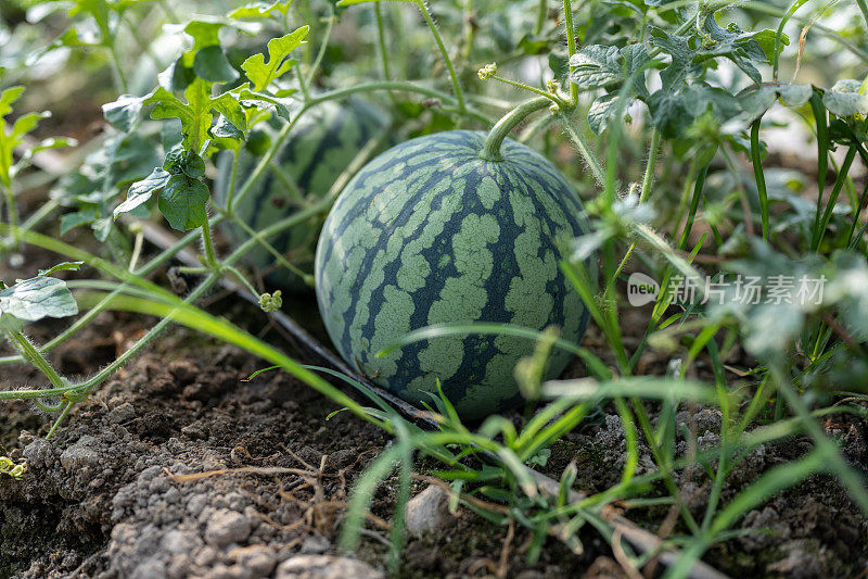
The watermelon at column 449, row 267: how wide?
0.200 m
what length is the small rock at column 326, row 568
0.060 m
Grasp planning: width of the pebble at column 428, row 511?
0.027 m
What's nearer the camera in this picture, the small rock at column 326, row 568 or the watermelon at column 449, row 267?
The small rock
